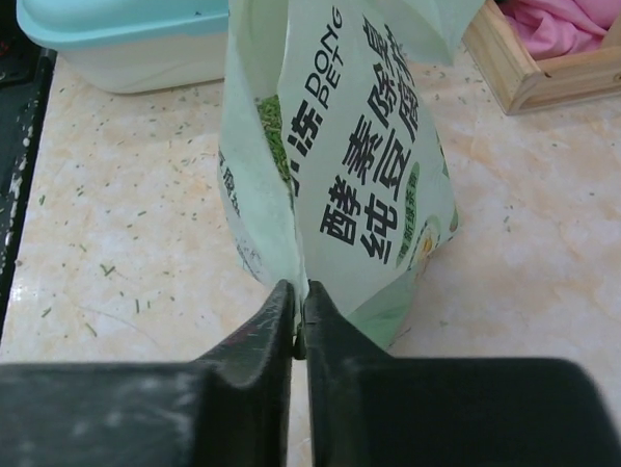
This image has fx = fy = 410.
Question: Estimate how far from the lens point (428, 100) is. I need it in millimeters. Answer in a sentence.
Answer: Point (428, 100) lies at roughly 440 millimetres from the camera.

Question: Would point (329, 113) be farther from the viewpoint than point (45, 360)? Answer yes or no.
Answer: No.

Question: Find the distance between point (610, 456) and the camera. I need it in millimeters. Answer in a sentence.
Answer: The distance between the lens and point (610, 456) is 31 millimetres.

Question: Along the viewing direction, how far away is point (288, 231)? I need it in millimeters. Answer in a sentence.
Answer: As far as I can tell, point (288, 231) is 149 millimetres from the camera.

Question: What's the distance to point (221, 69) from the camera position? I need it in millimeters. Answer in a sentence.
Answer: From where the picture was taken, point (221, 69) is about 444 millimetres away.

Question: Looking at this photo, what's the depth of point (304, 281)? I need it in millimeters. Answer in a sentence.
Answer: The distance between the camera and point (304, 281) comes out to 145 millimetres.

